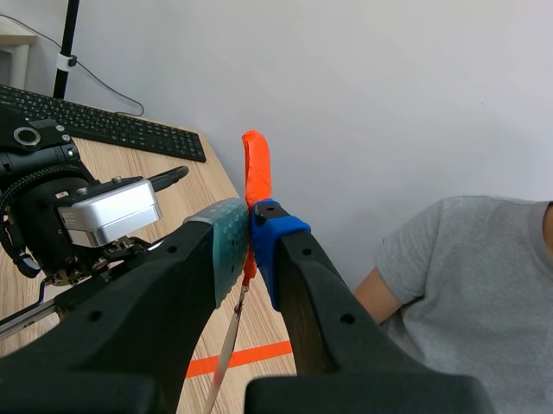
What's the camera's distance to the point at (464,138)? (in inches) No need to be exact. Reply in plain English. Estimated at 32 inches.
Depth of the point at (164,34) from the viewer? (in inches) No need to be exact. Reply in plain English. About 34 inches from the camera.
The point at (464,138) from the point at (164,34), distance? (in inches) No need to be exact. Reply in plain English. I get 32 inches.
